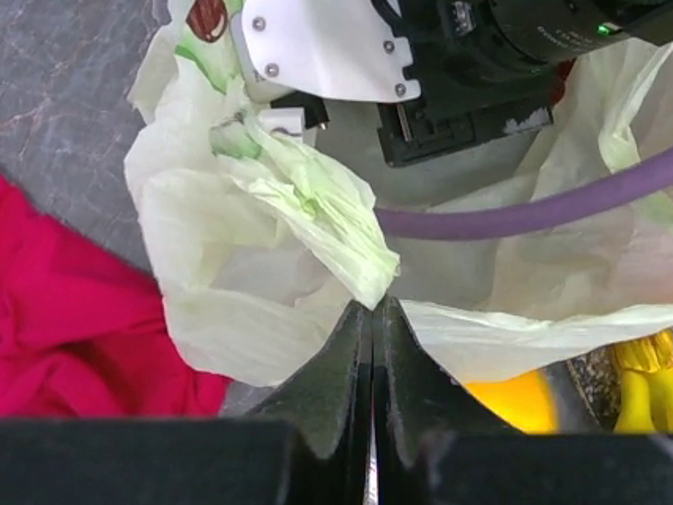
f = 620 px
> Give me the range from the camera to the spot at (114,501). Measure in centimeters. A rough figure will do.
3 centimeters
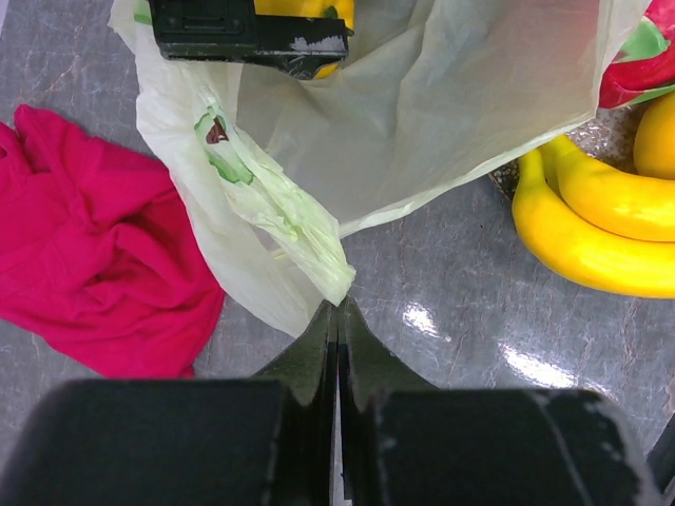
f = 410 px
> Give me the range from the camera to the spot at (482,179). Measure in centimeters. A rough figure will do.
32 centimeters
